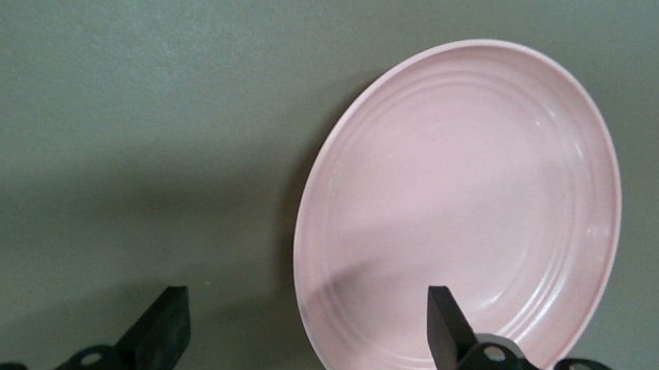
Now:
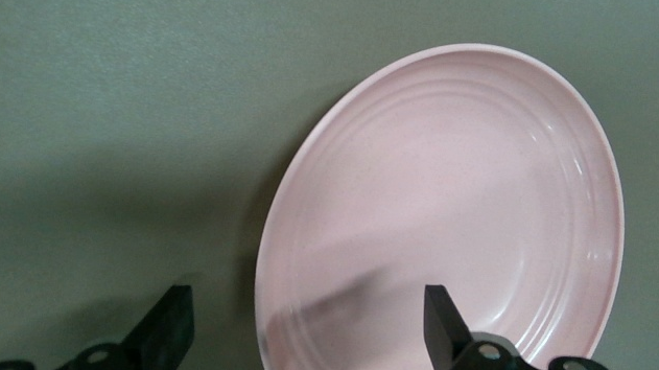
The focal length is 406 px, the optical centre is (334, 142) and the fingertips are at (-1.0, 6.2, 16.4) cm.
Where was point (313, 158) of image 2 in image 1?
[342, 141]
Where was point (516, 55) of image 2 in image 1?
[525, 51]
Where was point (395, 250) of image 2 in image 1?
[409, 235]
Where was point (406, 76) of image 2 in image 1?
[426, 67]
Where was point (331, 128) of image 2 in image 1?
[359, 112]
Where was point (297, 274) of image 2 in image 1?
[328, 255]
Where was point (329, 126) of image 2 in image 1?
[357, 111]
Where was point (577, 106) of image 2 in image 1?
[581, 100]
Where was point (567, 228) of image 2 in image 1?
[568, 209]
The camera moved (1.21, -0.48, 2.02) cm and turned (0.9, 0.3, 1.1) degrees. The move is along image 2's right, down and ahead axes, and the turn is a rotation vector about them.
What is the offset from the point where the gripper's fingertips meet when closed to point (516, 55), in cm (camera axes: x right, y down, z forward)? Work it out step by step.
Same point in image 1: (525, 51)
Lens distortion: small
Corrected for the turn = (525, 51) rotated by (-0.9, -0.3, -1.1) degrees = (520, 54)
Disparity in x = 520 - 516 = 4 px, too small to triangulate
Estimated depth ~ 18.0 cm
Right of the camera = (x - centre x) * depth / focal length = (516 - 334) * 18.0 / 406 = 8.1 cm
Down from the camera = (y - centre y) * depth / focal length = (55 - 142) * 18.0 / 406 = -3.9 cm
Offset = (right, down, depth) - fingertips = (8.1, -3.9, 18.0) - (-1.0, 6.2, 16.4) = (9.1, -10.1, 1.6) cm
Would closing now pinch that exact spot? no
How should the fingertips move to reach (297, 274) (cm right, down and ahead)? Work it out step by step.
Same point in image 1: (328, 255)
Lens distortion: small
Corrected for the turn = (328, 255) rotated by (-0.9, -0.3, -1.1) degrees = (328, 262)
Disparity in x = 328 - 297 = 31 px
Pixels from centre = 328 - 334 = -6 px
Depth = (focal length * move right - pixels from centre * move ahead) / disparity = (406 * 1.21 - (-6) * 2.02) / 31 = (491.26 - (-12.12)) / 31 = 503.38 / 31 = 16.2 cm
Right of the camera = (x - centre x) * depth / focal length = (297 - 334) * 16.2 / 406 = -1.5 cm
Down from the camera = (y - centre y) * depth / focal length = (274 - 142) * 16.2 / 406 = 5.3 cm
Offset = (right, down, depth) - fingertips = (-1.5, 5.3, 16.2) - (-1.0, 6.2, 16.4) = (-0.5, -0.9, -0.2) cm
Would closing now pinch that exact spot? yes
